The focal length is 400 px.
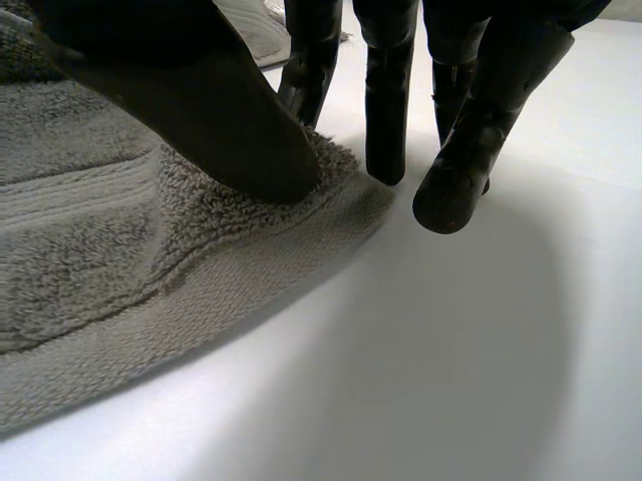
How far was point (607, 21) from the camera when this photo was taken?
523 mm
